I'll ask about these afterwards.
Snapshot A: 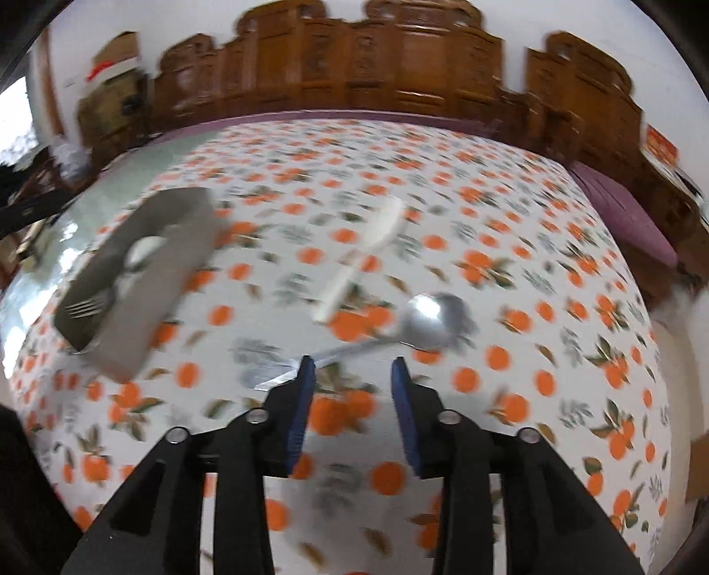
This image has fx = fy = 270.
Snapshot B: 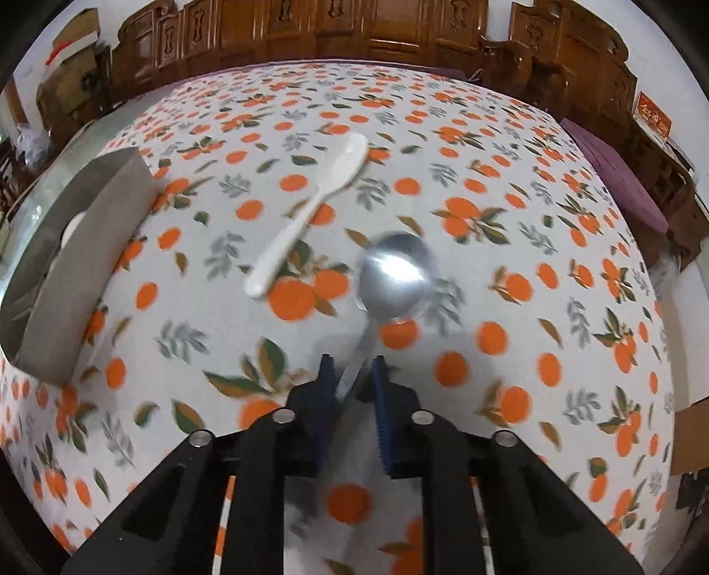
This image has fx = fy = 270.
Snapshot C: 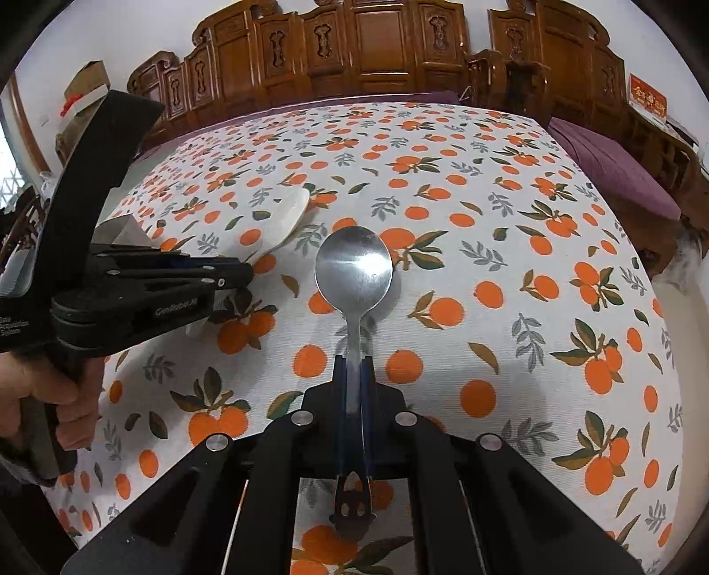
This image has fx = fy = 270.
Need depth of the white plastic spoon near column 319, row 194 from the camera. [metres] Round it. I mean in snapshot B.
0.18 m
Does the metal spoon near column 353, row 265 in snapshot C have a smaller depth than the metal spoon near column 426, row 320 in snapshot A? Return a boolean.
true
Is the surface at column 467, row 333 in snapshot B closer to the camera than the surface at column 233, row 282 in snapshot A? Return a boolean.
true
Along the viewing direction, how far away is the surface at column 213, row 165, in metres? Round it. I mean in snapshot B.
0.21 m
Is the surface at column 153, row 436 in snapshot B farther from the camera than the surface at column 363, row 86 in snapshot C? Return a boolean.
false
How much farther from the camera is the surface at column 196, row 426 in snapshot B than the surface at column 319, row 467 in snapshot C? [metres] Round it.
0.05 m
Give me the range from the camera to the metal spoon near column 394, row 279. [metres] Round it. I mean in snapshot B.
0.13 m
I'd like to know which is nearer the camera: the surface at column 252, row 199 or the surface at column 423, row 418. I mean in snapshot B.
the surface at column 423, row 418
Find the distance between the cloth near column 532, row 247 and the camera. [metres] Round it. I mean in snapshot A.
0.25 m
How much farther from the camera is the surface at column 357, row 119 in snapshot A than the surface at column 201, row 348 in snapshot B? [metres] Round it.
0.74 m
